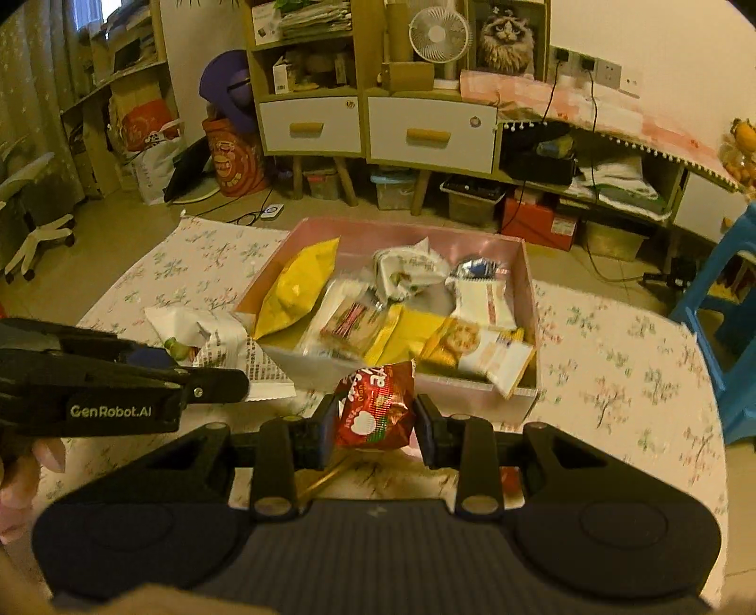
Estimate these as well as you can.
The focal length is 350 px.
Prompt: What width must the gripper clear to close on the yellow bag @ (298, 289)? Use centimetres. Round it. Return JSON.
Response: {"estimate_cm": 4}

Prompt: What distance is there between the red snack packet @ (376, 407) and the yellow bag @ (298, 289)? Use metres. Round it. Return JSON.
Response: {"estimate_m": 0.19}

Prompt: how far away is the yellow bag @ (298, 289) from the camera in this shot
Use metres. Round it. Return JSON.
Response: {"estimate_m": 0.30}

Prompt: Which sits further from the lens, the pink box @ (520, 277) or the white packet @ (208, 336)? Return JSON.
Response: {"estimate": "pink box"}

